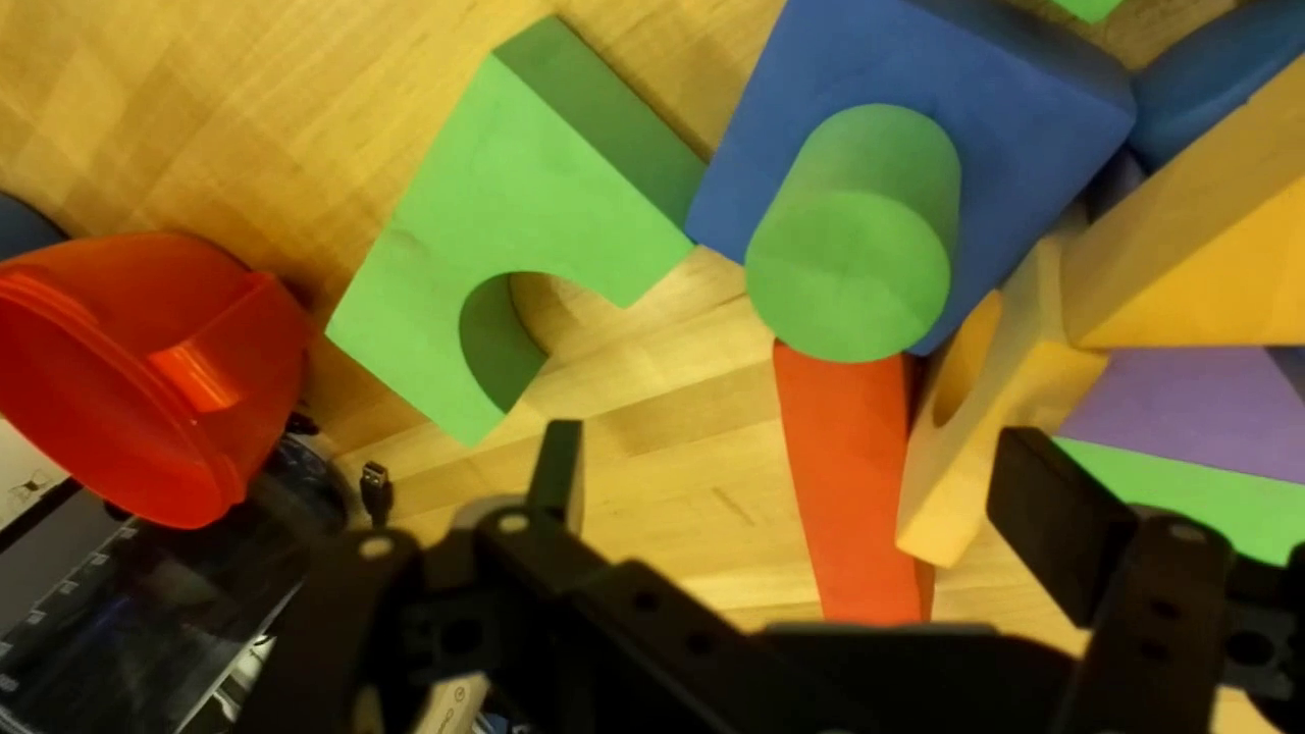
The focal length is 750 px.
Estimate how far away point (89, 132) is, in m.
0.326
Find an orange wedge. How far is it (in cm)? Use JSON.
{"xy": [1203, 245], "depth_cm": 11.9}
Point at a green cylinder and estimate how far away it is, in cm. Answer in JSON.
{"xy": [852, 275], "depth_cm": 14.0}
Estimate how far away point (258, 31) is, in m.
0.261
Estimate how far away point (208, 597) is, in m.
0.374
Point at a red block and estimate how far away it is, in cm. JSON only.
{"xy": [852, 500], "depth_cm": 24.6}
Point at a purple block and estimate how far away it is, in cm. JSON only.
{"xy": [1189, 404], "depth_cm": 18.4}
